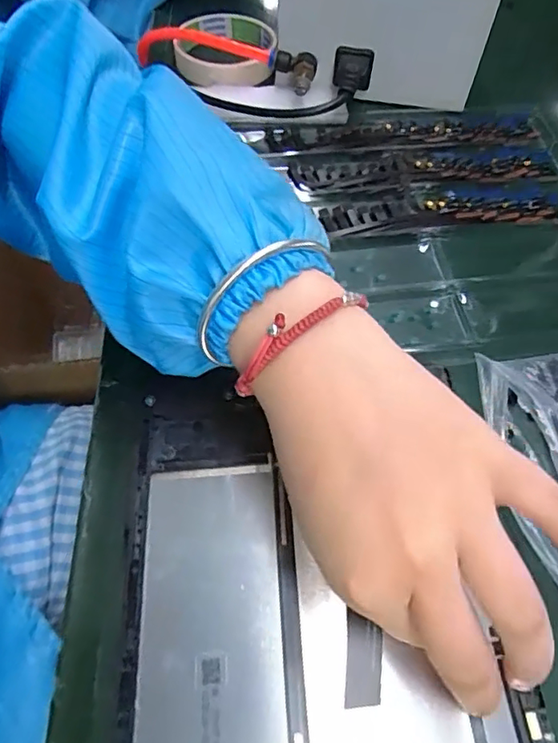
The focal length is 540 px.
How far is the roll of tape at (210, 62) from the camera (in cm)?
45.3
